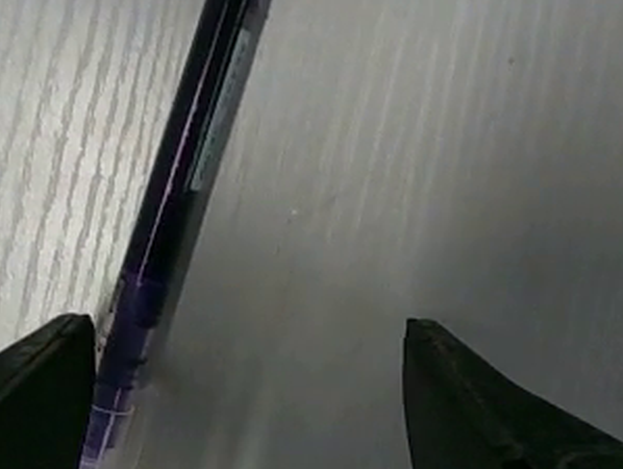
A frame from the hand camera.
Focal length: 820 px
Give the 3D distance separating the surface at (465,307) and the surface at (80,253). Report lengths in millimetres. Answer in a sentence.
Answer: The 3D distance between the surface at (465,307) and the surface at (80,253) comes to 74 mm.
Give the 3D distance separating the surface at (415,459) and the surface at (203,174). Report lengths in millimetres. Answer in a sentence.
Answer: The 3D distance between the surface at (415,459) and the surface at (203,174) comes to 64 mm.
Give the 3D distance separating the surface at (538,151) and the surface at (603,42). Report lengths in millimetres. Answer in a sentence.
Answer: The 3D distance between the surface at (538,151) and the surface at (603,42) comes to 22 mm.
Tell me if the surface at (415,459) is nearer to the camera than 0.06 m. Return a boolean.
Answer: false
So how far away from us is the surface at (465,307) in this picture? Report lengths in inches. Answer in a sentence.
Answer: Measured from the camera, the surface at (465,307) is 6.1 in away.
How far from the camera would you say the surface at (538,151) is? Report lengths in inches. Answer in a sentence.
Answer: From where the picture was taken, the surface at (538,151) is about 6.0 in away.
